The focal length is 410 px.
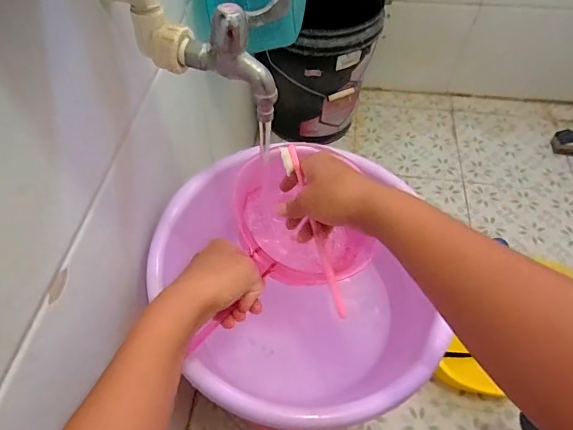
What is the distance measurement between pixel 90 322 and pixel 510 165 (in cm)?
122.5

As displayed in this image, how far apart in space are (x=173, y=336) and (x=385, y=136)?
1.129 meters

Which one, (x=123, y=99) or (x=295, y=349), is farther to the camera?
(x=295, y=349)

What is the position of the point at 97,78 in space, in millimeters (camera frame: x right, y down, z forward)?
(-164, -118, 350)

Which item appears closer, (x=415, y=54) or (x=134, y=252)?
(x=134, y=252)

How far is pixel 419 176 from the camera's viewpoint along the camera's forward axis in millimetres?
1201

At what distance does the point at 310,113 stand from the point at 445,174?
16.32 inches

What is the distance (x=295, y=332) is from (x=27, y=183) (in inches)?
16.21

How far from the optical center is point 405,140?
1.294m

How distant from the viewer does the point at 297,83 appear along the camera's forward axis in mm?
1065

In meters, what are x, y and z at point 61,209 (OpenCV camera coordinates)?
(-0.177, -0.004, 0.311)

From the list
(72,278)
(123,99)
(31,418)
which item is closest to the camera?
(31,418)

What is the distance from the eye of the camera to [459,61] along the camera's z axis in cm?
133.7

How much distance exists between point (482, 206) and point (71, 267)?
3.481 feet

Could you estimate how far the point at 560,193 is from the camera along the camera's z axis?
3.877ft

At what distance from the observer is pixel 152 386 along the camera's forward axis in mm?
265

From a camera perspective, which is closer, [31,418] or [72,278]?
[31,418]

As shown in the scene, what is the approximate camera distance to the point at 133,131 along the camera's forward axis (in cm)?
42.5

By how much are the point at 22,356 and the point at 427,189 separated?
106.6cm

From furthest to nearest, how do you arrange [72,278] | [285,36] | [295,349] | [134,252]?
[285,36], [295,349], [134,252], [72,278]

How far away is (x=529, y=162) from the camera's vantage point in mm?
1257

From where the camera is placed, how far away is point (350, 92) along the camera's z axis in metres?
1.118

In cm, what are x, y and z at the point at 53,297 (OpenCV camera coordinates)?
(-18.5, 6.5, 31.2)
